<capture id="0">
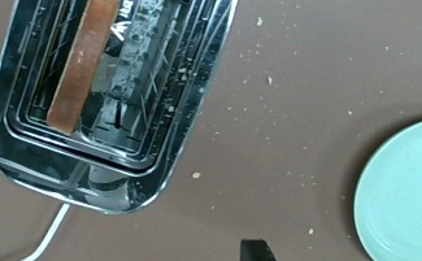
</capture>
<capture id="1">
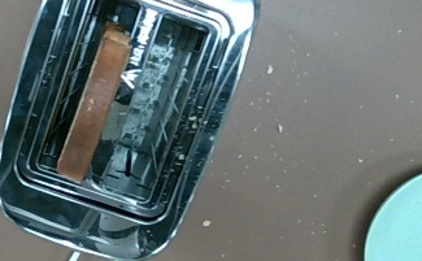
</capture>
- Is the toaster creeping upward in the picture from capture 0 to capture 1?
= no
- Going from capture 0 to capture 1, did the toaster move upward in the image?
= no
